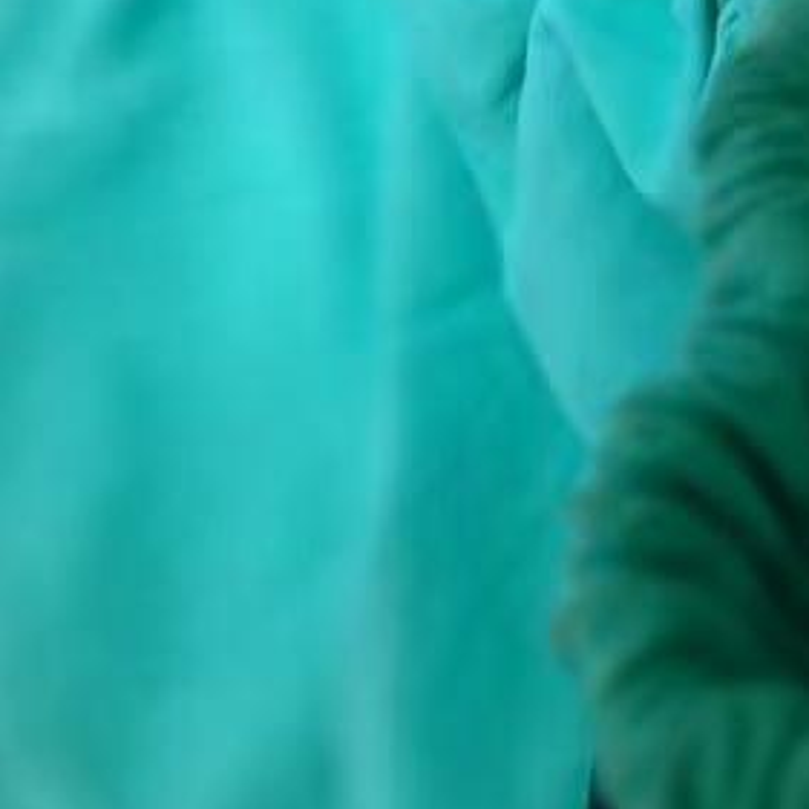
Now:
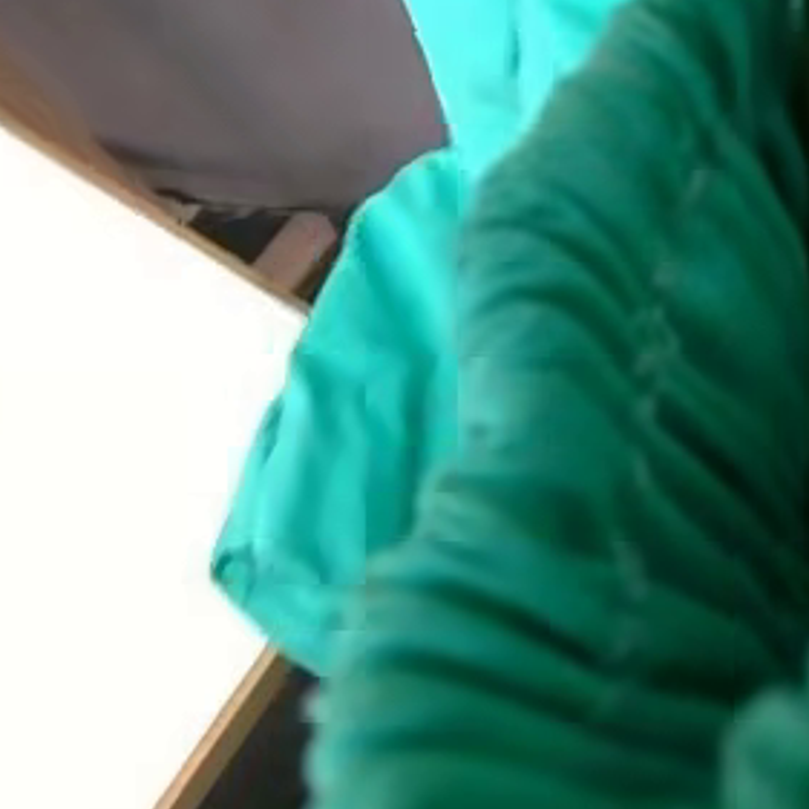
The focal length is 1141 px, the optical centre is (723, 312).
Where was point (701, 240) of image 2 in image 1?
moved
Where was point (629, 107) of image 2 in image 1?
moved
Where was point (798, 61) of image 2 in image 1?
moved
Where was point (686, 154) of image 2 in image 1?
moved
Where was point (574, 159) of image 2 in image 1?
moved
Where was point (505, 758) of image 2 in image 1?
on the gripper
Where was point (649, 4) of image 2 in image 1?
moved
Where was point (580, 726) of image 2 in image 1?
on the gripper
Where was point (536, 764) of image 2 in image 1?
on the gripper
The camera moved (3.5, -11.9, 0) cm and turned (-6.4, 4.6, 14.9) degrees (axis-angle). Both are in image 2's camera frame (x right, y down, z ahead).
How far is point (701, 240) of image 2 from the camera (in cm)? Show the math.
Match in image 1: it moved, so can't triangulate
Depth by eye ≈ 7.2 cm
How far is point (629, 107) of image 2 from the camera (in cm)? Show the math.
Match in image 1: it moved, so can't triangulate
Depth by eye ≈ 7.1 cm
